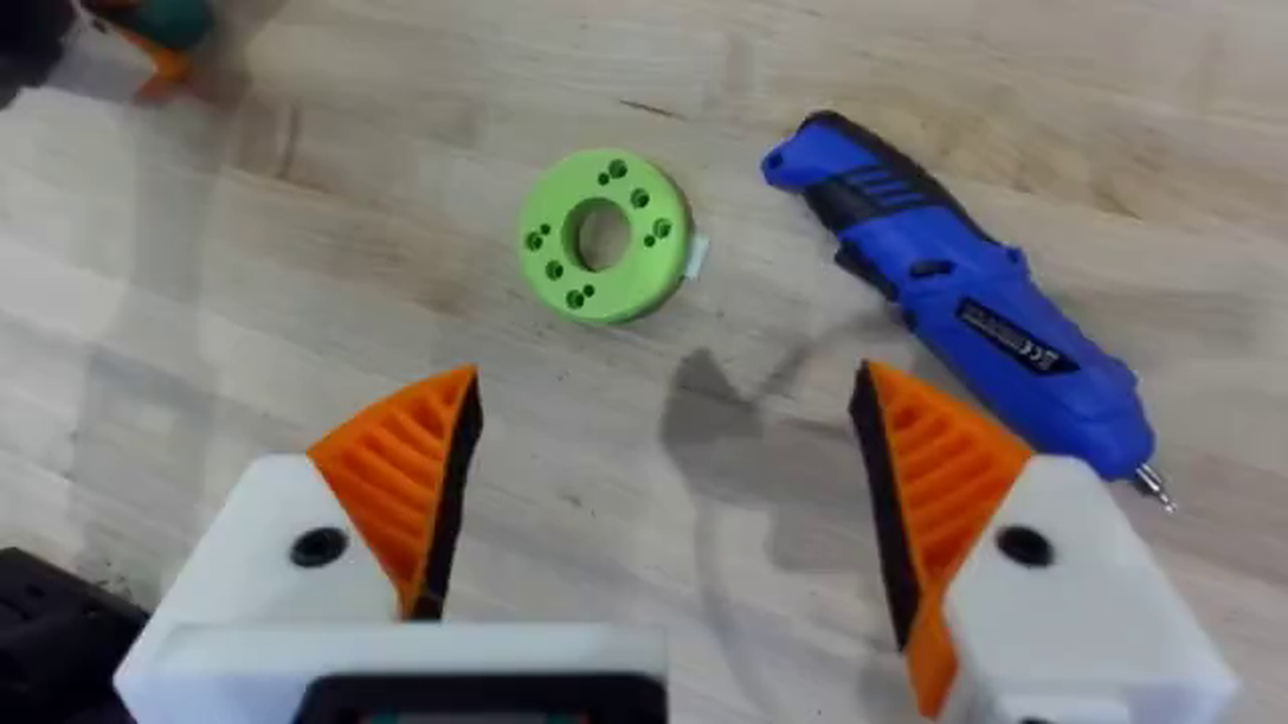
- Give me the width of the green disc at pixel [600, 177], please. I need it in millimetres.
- 90 millimetres
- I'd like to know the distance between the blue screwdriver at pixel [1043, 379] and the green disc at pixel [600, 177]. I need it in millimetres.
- 224 millimetres
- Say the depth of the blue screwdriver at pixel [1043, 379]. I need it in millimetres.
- 298 millimetres
